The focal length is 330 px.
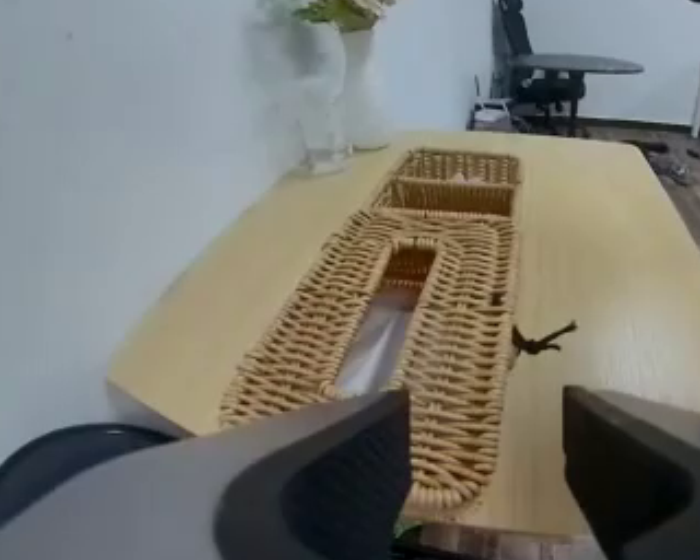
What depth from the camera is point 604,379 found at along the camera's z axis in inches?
7.63

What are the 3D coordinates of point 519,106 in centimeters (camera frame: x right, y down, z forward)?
(122.2, -134.8, 206.3)

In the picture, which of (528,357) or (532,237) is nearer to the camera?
(528,357)

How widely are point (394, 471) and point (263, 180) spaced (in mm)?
505

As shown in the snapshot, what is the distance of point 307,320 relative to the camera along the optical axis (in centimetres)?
20.2

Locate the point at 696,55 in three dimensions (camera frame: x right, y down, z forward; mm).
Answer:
(2510, -1742, 1202)

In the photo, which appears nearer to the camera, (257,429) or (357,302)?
(257,429)

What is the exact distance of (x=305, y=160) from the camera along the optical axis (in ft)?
1.932

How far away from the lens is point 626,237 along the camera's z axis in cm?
28.0

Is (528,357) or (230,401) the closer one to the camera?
(230,401)

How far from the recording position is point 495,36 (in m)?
1.905

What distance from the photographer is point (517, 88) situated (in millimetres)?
1938

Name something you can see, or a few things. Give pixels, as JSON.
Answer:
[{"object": "small dark tie", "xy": [530, 346]}]

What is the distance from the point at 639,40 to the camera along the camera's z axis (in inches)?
55.78

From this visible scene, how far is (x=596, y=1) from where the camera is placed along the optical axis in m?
1.433

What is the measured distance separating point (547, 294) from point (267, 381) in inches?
9.44

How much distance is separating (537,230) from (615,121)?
2784mm

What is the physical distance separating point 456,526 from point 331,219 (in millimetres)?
355
